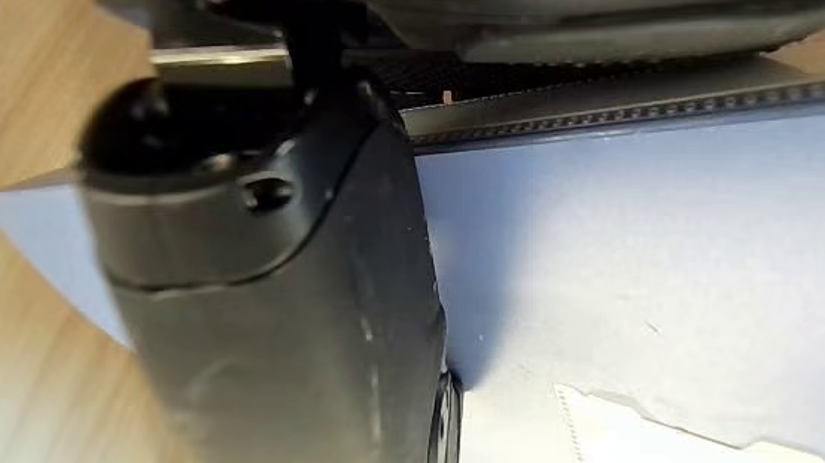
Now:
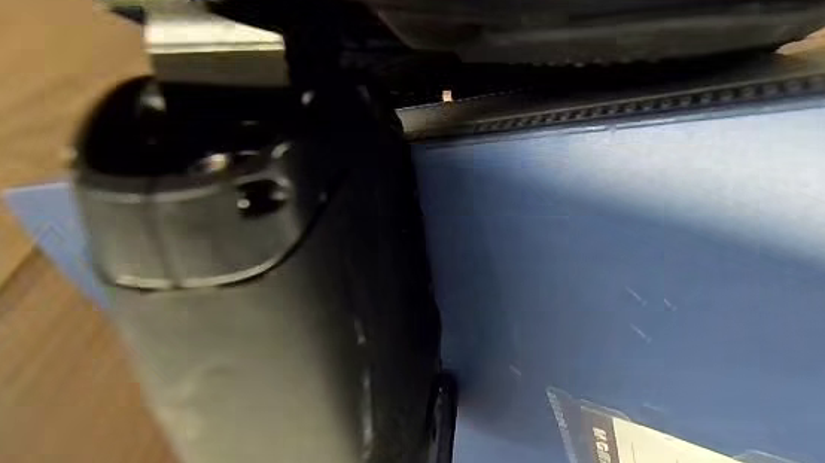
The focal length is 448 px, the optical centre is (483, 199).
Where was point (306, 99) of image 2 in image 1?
on the gripper
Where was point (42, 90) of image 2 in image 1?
hidden
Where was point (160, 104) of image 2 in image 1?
on the gripper
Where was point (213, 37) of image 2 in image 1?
moved
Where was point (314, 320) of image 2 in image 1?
on the gripper
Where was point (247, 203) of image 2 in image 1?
on the gripper
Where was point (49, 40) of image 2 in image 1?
hidden
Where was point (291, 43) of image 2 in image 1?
on the gripper
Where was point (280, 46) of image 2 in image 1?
moved
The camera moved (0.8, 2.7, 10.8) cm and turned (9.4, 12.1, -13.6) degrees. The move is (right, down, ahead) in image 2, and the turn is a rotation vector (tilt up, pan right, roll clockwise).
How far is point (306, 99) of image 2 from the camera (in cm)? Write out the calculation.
In image 1: it moves with the camera, so can't triangulate
Estimated depth ≈ 5.3 cm
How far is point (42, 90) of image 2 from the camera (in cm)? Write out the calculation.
In image 1: hidden, so can't triangulate
Estimated depth ≈ 27.0 cm
